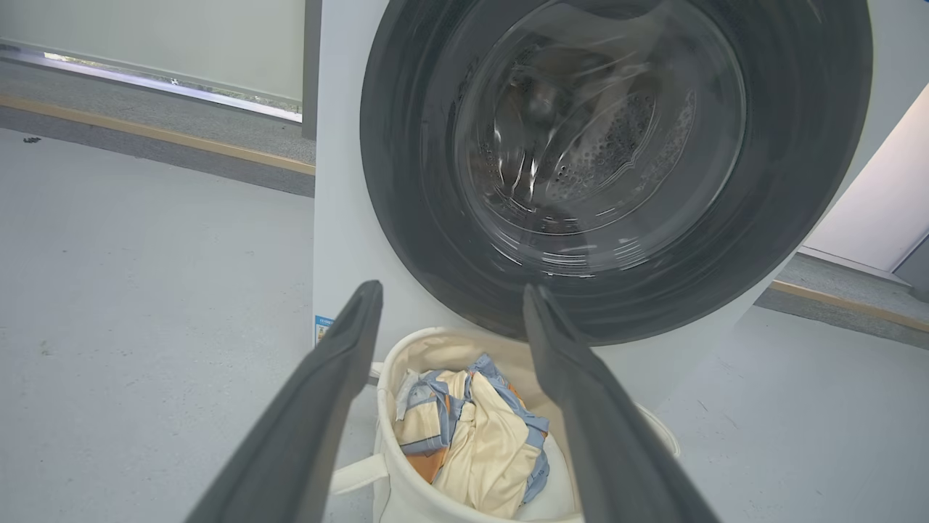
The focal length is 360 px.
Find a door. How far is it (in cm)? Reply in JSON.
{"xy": [407, 182], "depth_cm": 39.8}
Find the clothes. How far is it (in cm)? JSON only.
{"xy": [465, 436], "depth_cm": 42.5}
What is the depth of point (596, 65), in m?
0.374
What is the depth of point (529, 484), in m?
0.432
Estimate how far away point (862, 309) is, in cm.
121.1
